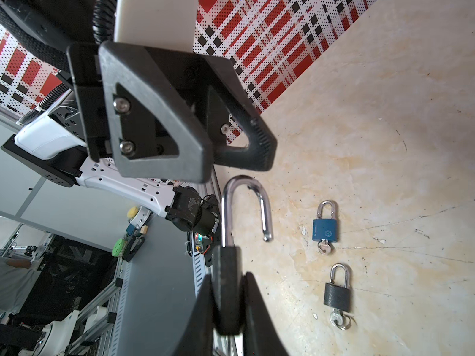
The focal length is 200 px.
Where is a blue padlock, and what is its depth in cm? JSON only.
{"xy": [324, 229], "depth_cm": 33.8}
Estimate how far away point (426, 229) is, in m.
0.263
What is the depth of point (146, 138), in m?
0.114
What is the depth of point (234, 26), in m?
0.584
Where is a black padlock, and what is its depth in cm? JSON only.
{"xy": [336, 293], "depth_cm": 28.6}
